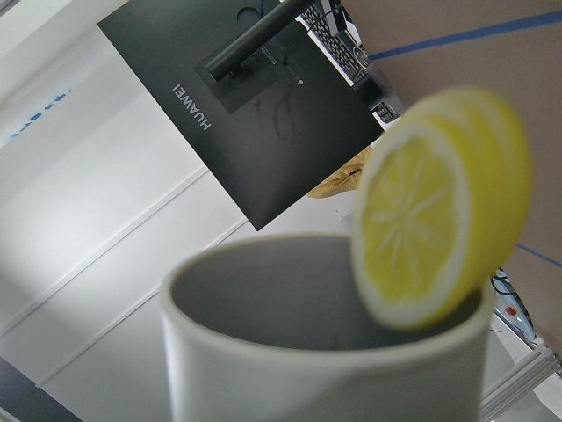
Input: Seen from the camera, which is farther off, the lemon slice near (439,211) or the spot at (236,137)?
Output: The spot at (236,137).
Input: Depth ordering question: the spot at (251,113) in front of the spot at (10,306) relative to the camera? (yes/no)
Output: Yes.
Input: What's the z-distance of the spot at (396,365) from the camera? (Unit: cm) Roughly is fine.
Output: Approximately 8 cm.
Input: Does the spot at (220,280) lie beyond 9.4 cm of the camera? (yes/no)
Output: Yes.
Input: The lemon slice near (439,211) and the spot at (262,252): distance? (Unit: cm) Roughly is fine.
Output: Approximately 7 cm.
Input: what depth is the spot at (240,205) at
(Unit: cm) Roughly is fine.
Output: Approximately 78 cm.
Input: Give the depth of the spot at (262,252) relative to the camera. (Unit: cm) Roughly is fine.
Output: Approximately 13 cm.
